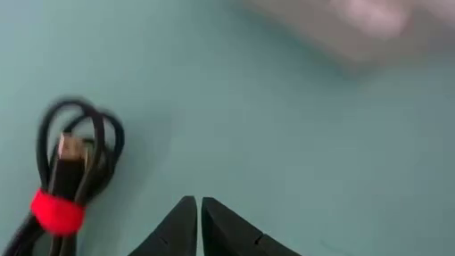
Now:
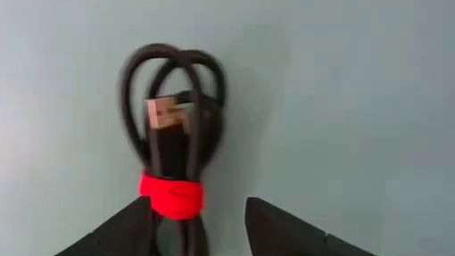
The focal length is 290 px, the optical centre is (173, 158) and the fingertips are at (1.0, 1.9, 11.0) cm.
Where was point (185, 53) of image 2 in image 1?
[95, 107]
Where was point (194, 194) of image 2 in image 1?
[76, 216]
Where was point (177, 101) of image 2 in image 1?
[84, 141]
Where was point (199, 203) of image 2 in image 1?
[78, 224]
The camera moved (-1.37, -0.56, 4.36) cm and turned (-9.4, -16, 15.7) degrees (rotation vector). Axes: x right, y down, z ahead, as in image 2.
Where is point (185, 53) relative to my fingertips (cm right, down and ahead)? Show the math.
In image 1: (95, 107)
Lens distortion: small
With the camera's turn undone = (95, 107) rotated by (9.4, 16, -15.7) degrees = (158, 72)
Shift in x = 158 - 185 = -27 px
Pixels from centre = 158 - 173 = -15 px
Depth = (focal length · move right - pixels from centre · move ahead) / shift = (290 · (-1.37) - (-15) · 4.36) / (-27) = (-397.3 - (-65.4)) / (-27) = -331.9 / (-27) = 12.3 cm
Right of the camera = (x - centre x) · depth / focal length = (185 - 173) · 12.3 / 290 = 0.5 cm
Down from the camera = (y - centre y) · depth / focal length = (53 - 158) · 12.3 / 290 = -4.5 cm
From the fingertips = (right, down, depth) - fingertips = (0.5, -4.5, 12.3) - (1.0, 1.9, 11.0) = (-0.5, -6.4, 1.3) cm
Between the fingers? no
